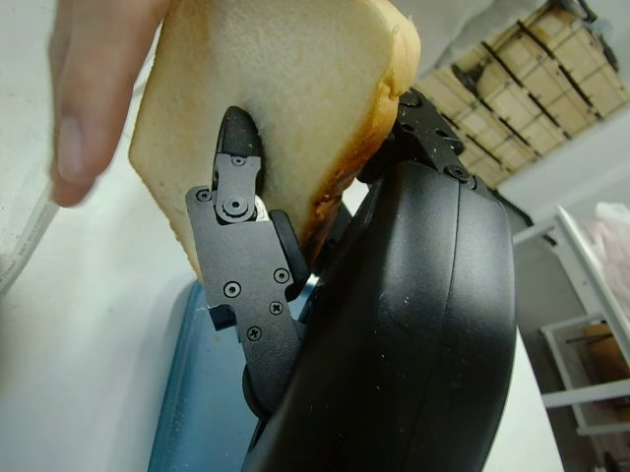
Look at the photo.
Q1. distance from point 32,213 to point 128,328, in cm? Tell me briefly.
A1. A straight line from point 32,213 to point 128,328 would be 9 centimetres long.

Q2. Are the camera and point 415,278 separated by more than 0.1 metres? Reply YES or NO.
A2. NO

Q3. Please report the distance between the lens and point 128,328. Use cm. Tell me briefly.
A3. The range from the camera to point 128,328 is 18 centimetres.

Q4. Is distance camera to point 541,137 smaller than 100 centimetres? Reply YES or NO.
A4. NO

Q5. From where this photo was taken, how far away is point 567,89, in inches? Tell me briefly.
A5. The camera is separated from point 567,89 by 91 inches.

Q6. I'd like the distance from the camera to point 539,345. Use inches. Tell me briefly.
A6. The depth of point 539,345 is 79 inches.

